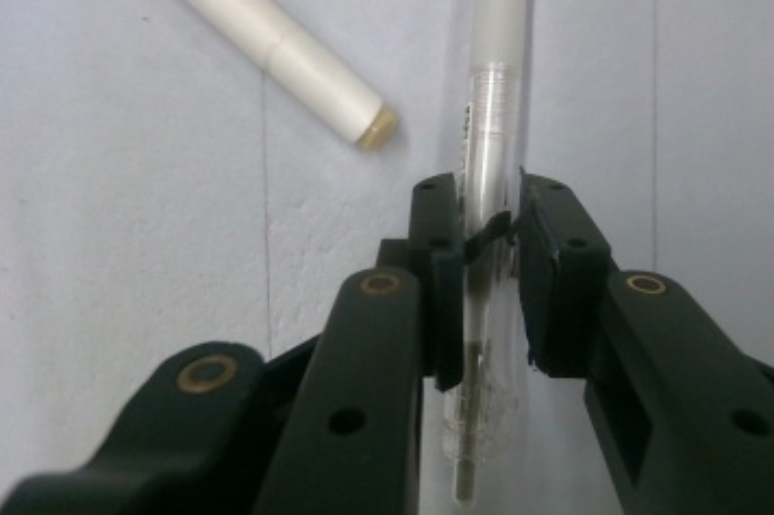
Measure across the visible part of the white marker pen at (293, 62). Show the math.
Physical size ≈ 1.2 cm
Edges: (279, 80), (314, 39)
Size in pixels = √((314 − 279)² + (80 − 39)²) = 54 px
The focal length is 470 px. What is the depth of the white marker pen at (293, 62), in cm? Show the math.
Distance = focal length × physical size ÷ size in pixels = 470 × 1.2 ÷ 54 = 10.4 cm
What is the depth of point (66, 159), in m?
0.118
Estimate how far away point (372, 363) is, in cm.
6.3
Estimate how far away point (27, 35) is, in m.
0.117
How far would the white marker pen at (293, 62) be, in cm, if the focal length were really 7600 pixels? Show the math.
Distance = focal length × physical size ÷ size in pixels = 7600 × 1.2 ÷ 54 = 168.9 cm
